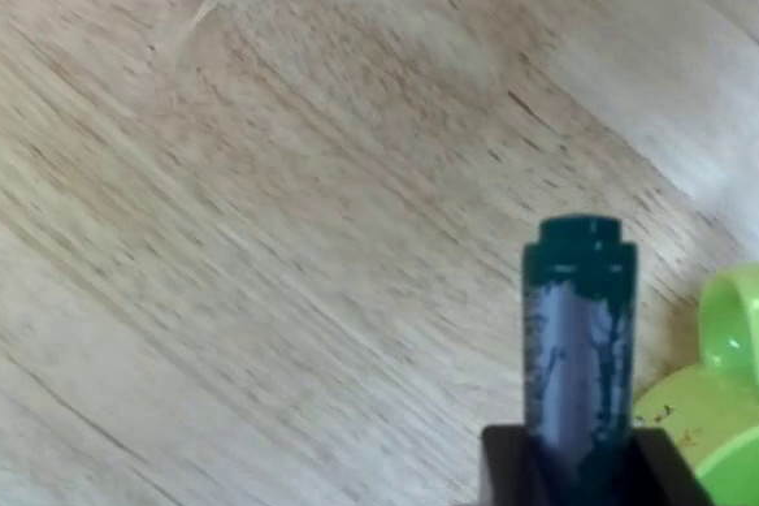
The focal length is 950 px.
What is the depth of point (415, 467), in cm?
35.0
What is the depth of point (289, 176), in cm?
33.3
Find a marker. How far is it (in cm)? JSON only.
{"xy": [581, 321], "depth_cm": 15.4}
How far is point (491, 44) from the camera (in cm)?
32.0
